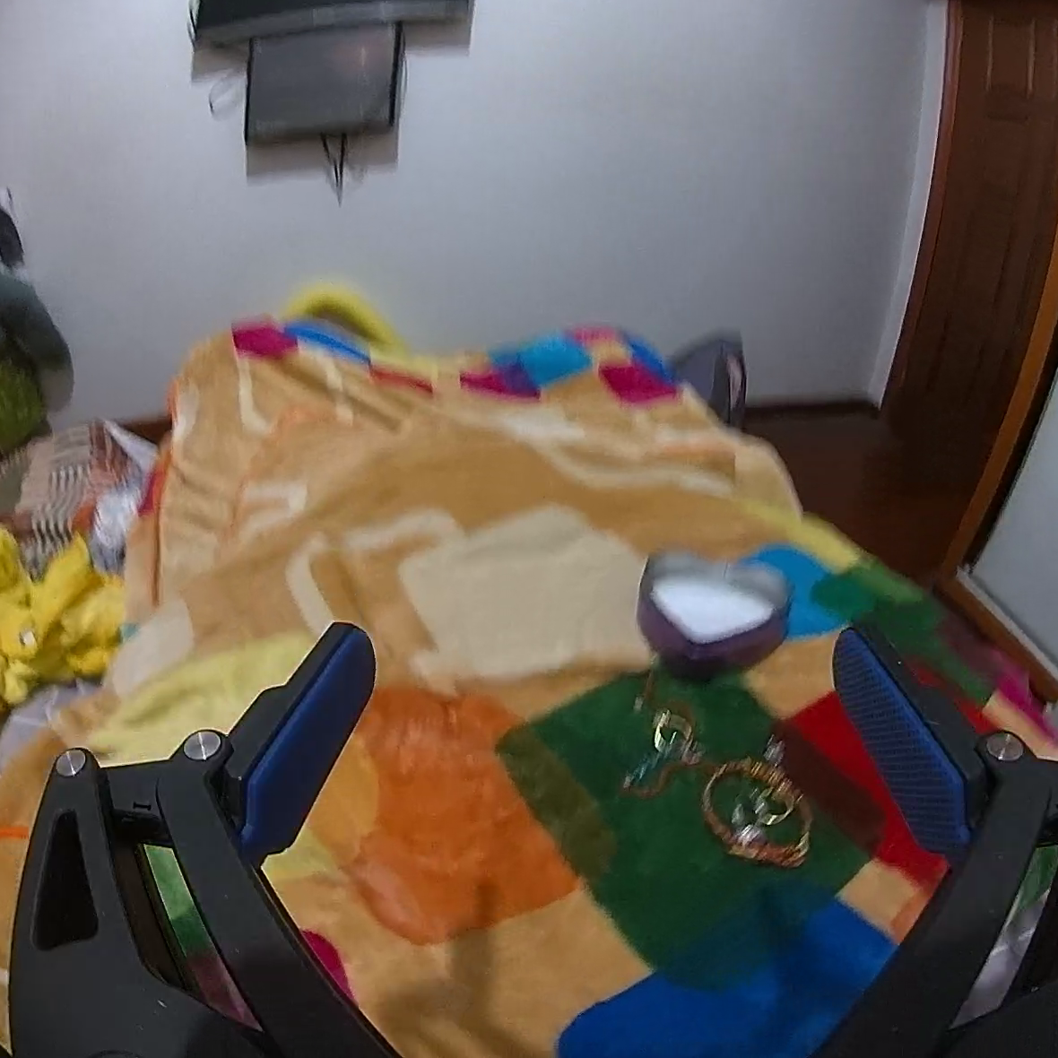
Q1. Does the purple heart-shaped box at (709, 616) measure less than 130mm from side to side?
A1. Yep.

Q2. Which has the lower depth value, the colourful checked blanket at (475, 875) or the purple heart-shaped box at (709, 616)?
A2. The colourful checked blanket.

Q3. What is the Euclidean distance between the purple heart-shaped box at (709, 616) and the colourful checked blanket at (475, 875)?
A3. 22cm.

